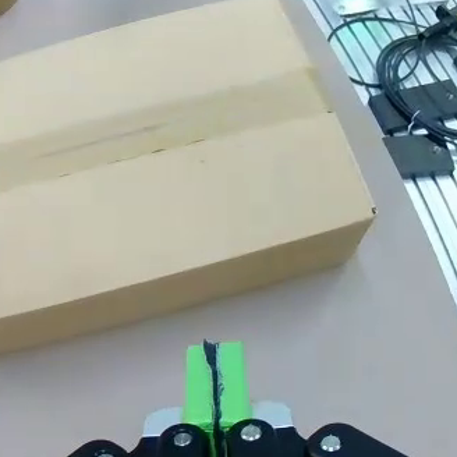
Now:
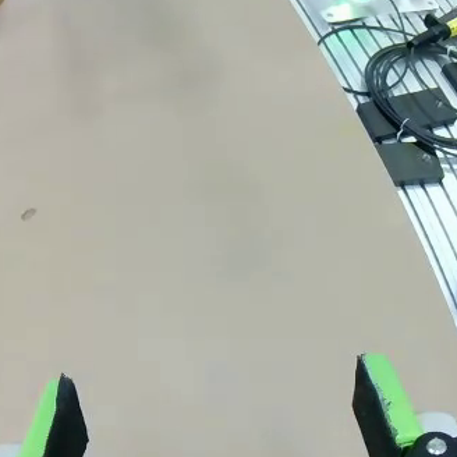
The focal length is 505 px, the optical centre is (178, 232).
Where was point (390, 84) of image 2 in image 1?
[402, 76]
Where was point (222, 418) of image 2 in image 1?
hidden
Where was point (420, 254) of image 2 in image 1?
[426, 247]
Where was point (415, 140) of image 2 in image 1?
[427, 132]
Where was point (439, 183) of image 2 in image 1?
[450, 175]
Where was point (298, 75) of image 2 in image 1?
[307, 70]
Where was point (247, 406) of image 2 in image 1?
[254, 395]
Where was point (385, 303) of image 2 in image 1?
[391, 295]
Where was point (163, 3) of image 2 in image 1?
[174, 0]
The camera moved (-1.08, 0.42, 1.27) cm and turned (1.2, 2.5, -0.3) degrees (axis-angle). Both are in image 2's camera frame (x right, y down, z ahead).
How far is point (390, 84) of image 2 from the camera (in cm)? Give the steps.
Same point in image 1: (402, 76)
Lens distortion: too large to triangulate
Depth by eye ≈ 69.8 cm
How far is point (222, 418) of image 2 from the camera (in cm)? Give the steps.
Same point in image 1: hidden, so can't triangulate
Depth by eye ≈ 39.7 cm
